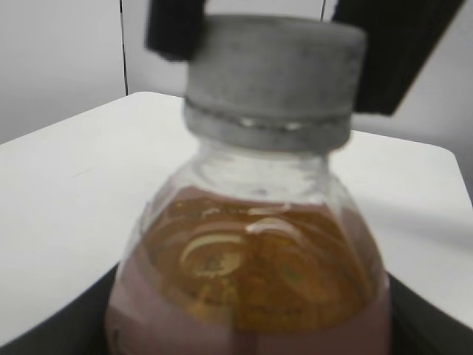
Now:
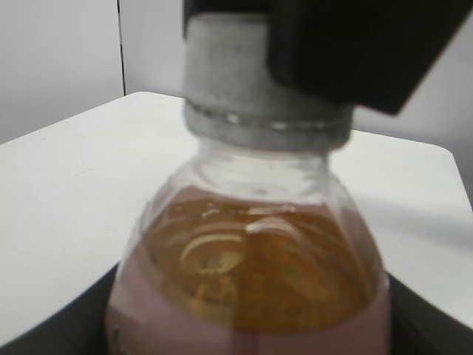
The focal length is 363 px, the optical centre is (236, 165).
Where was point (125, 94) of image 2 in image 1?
[127, 93]
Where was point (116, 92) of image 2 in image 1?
[118, 91]
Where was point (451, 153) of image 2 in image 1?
[453, 154]
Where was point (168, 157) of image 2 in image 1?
[168, 157]
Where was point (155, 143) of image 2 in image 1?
[156, 143]
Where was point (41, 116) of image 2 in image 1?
[42, 115]
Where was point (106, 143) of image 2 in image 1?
[106, 142]
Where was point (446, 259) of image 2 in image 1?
[446, 259]
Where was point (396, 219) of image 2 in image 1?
[397, 219]
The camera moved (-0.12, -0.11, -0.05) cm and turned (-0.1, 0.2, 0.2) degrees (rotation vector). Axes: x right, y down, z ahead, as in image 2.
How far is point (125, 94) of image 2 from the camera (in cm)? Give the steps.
Same point in image 1: (127, 93)
Lens distortion: small
With the camera's turn undone = (127, 93) rotated by (0.1, -0.2, -0.2) degrees = (125, 93)
Parallax in y = 93 - 94 = -1 px, too small to triangulate
Depth by eye ≈ 69.4 cm
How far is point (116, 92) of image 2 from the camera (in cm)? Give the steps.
Same point in image 1: (118, 91)
Lens distortion: small
With the camera's turn undone = (118, 91) rotated by (0.1, -0.2, -0.2) degrees = (116, 91)
Parallax in y = 91 - 92 = -1 px, too small to triangulate
Depth by eye ≈ 68.0 cm
